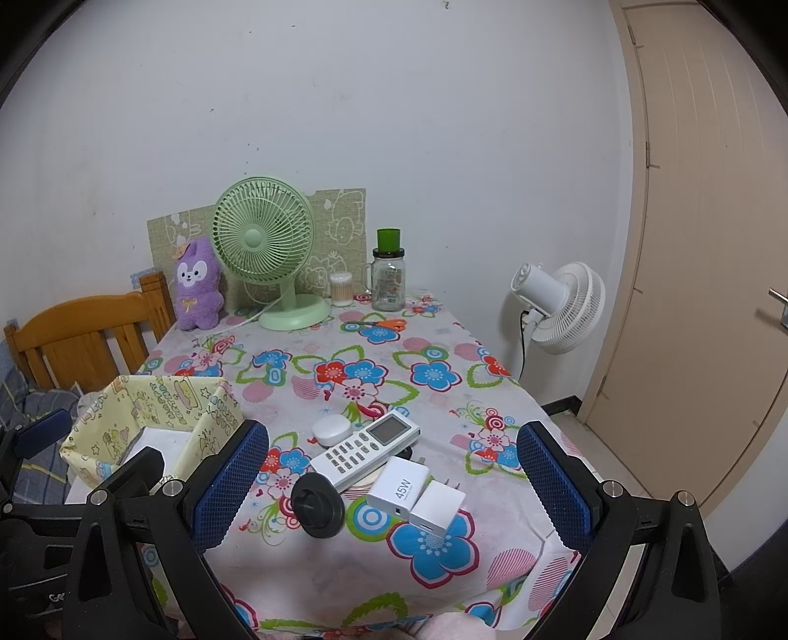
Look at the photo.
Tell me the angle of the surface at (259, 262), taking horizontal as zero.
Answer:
roughly 73 degrees
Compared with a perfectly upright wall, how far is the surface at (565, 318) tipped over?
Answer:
roughly 26 degrees
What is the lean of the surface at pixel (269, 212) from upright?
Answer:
roughly 10 degrees
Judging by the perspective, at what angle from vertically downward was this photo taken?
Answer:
roughly 65 degrees
